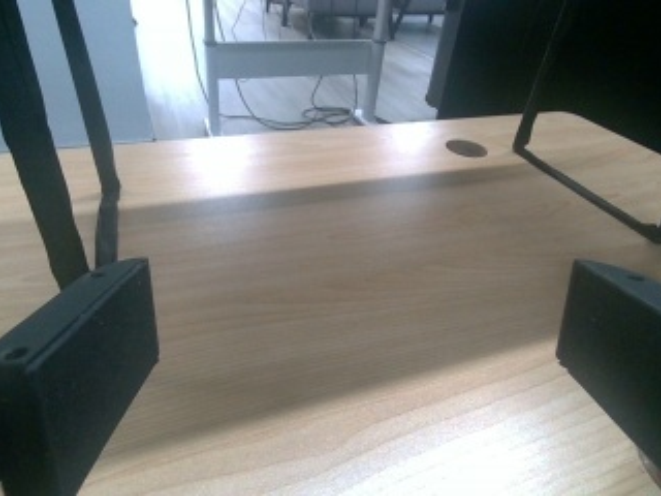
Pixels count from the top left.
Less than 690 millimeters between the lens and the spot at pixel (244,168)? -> yes
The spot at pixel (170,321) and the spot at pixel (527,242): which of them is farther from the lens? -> the spot at pixel (527,242)
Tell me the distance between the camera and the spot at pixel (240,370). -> 242 millimeters
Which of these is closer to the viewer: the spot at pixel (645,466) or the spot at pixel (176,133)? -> the spot at pixel (645,466)
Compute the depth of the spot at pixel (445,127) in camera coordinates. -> 564 millimeters
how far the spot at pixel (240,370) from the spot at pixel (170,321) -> 58 millimeters
